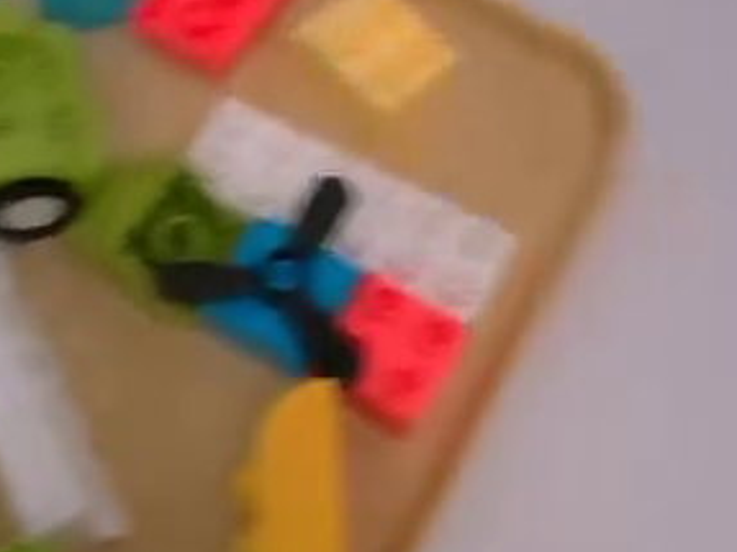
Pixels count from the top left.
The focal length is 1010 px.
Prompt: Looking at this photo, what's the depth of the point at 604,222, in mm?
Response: roughly 312 millimeters

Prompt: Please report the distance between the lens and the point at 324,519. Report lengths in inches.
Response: roughly 9 inches

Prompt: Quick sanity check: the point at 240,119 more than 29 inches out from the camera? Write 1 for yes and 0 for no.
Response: 0

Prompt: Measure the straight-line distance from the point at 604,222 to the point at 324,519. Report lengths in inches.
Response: roughly 5 inches

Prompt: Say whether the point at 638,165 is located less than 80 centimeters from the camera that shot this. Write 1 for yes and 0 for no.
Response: 1

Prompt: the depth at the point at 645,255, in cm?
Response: roughly 31 centimeters

